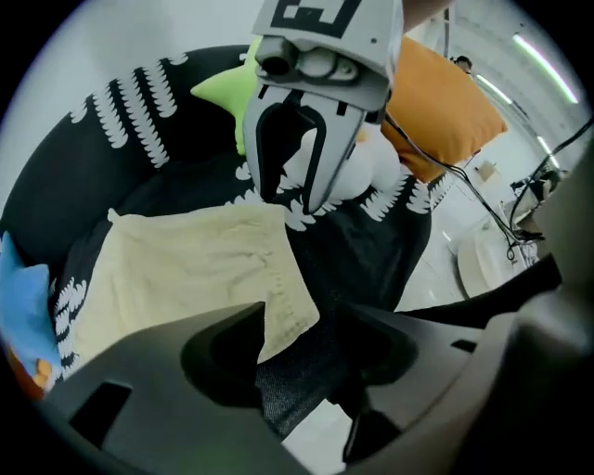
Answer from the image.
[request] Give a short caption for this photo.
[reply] Robot grippers over cream cloth
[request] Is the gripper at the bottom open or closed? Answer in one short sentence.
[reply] The gripper is open.
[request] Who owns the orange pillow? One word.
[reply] Unknown
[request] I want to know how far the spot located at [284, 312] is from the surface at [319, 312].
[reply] 1.6 inches
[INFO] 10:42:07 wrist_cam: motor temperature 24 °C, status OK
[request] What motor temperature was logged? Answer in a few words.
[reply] 24 °C
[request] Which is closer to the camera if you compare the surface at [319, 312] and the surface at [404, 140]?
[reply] the surface at [319, 312]
